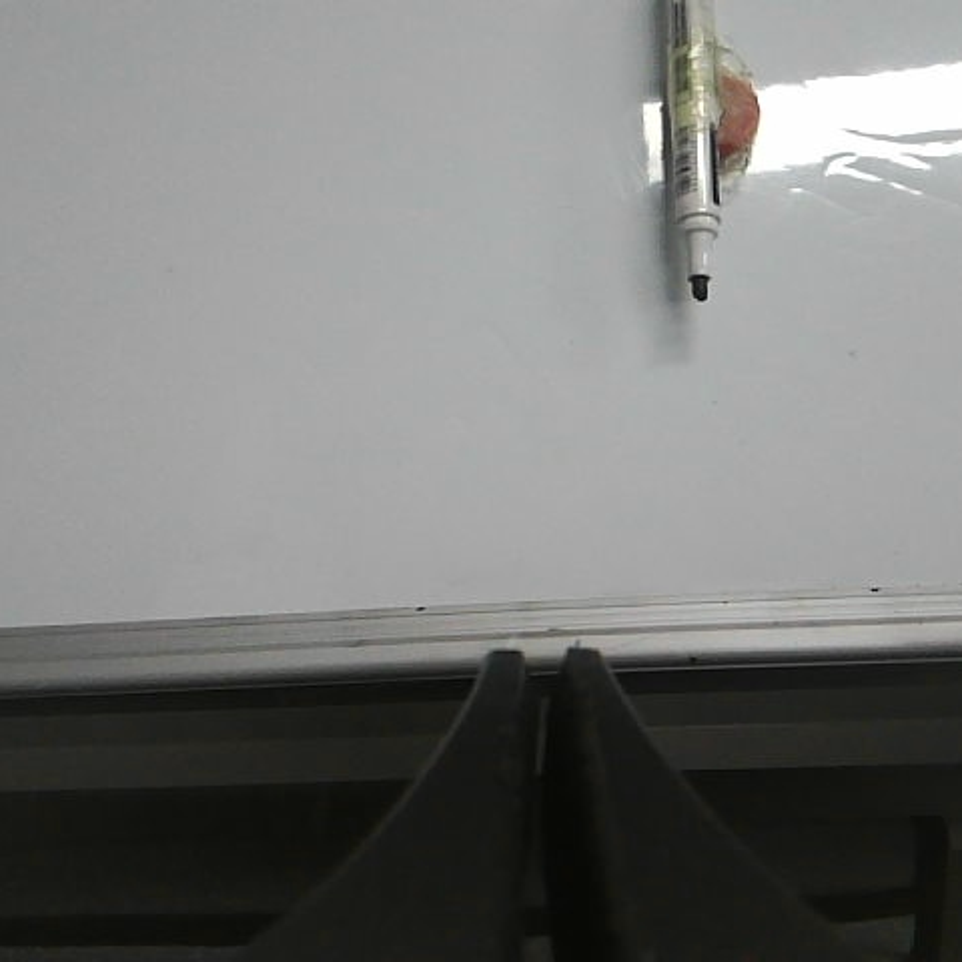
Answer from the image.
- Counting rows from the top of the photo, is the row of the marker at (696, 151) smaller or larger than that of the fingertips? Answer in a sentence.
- The row number is smaller for the marker at (696, 151).
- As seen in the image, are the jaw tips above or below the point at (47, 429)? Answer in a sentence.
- The jaw tips appear below the point at (47, 429) in the image.
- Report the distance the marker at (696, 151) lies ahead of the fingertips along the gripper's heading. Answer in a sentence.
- Looking down the gripper's axis, the fingertips are behind the marker at (696, 151) by 225 mm.
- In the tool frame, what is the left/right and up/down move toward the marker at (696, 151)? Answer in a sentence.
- For a straight-on approach to the marker at (696, 151), shift the end effector 52 mm to the right and 48 mm up.
